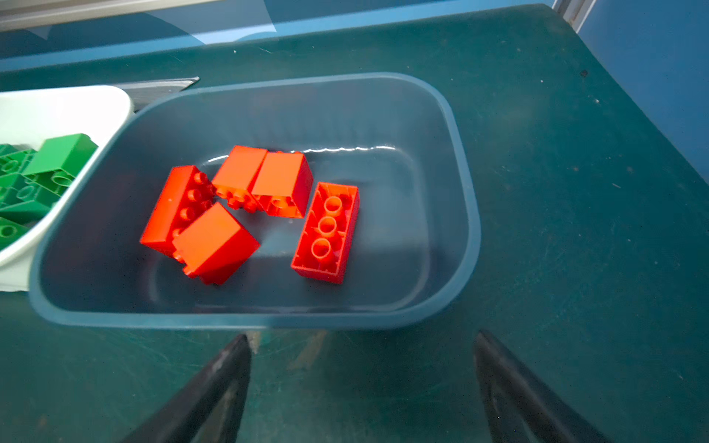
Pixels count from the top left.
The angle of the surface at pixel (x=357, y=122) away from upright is 5 degrees.
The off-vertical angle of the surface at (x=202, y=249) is 87 degrees.
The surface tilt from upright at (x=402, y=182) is 85 degrees.
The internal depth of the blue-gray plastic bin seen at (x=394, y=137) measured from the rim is 64 millimeters.
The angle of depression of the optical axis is 62 degrees.
